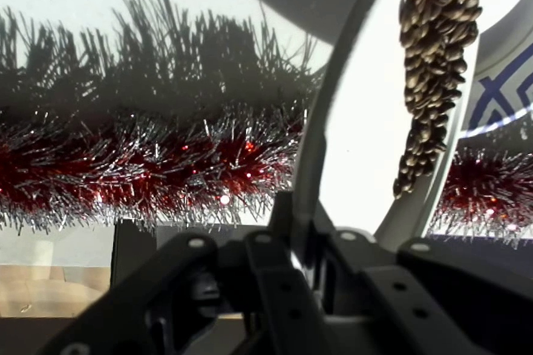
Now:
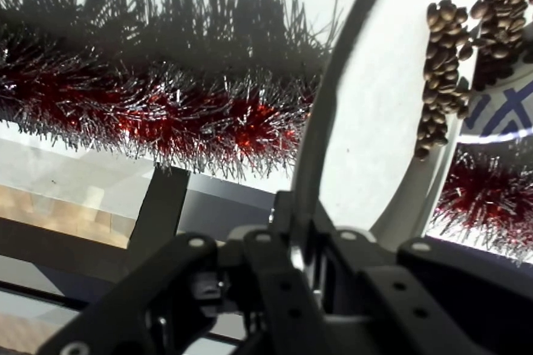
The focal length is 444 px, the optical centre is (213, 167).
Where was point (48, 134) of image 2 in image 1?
[7, 220]
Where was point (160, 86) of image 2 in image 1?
[133, 143]
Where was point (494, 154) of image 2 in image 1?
[476, 145]
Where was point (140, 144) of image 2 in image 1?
[118, 210]
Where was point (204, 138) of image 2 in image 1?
[191, 190]
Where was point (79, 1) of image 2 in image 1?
[20, 64]
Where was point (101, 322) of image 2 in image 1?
on the gripper
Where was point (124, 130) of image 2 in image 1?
[98, 198]
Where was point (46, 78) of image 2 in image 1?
out of view
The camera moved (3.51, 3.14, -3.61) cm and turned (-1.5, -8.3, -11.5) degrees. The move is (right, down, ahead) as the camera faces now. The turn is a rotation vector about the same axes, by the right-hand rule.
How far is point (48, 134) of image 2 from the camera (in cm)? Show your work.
Match in image 1: (7, 220)
Lens distortion: small
With the camera's turn undone = (7, 220) rotated by (1.5, 8.3, 11.5) degrees = (76, 172)
Shift in y = 172 - 134 = 38 px
Pixels from centre = 172 - 167 = 5 px
Depth = (focal length * move down - pixels from centre * move ahead) / shift = (444 * 3.14 - 5 * (-3.61)) / 38 = (1394.16 - (-18.05)) / 38 = 1412.21 / 38 = 37.2 cm
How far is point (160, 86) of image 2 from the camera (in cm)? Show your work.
Match in image 1: (133, 143)
Lens distortion: small
With the camera's turn undone = (133, 143) rotated by (1.5, 8.3, 11.5) degrees = (205, 123)
Shift in x = 205 - 160 = 45 px
Pixels from centre = 205 - 213 = -8 px
Depth = (focal length * move right - pixels from centre * move ahead) / shift = (444 * 3.51 - (-8) * (-3.61)) / 45 = (1558.44 - 28.88) / 45 = 1529.56 / 45 = 34.0 cm
